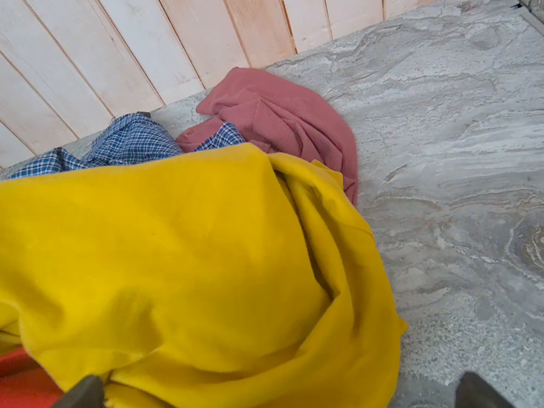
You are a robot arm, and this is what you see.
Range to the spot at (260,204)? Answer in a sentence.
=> The camera's distance to the spot at (260,204) comes out to 0.185 metres.
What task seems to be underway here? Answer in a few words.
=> Handling a pile of laundry
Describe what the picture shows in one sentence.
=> A heap of crumpled fabrics, including yellow, dusty pink, red and blue checked pieces, lies on a gray marbled surface beside pale wooden planks.
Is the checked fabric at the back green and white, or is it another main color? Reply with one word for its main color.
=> Blue
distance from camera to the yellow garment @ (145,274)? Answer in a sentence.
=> Relative to the camera, the yellow garment @ (145,274) sits at a depth of 0.155 metres.
